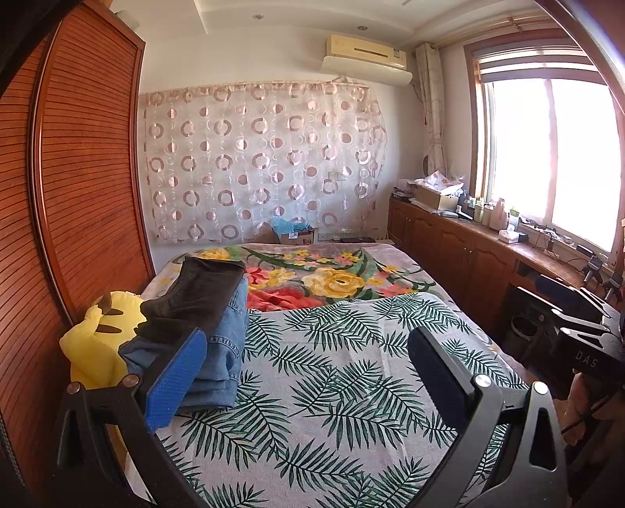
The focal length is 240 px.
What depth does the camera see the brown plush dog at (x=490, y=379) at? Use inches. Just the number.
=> Not in this picture
the depth at the bed at (x=351, y=391)? Use inches. Just the number.
=> 12.7
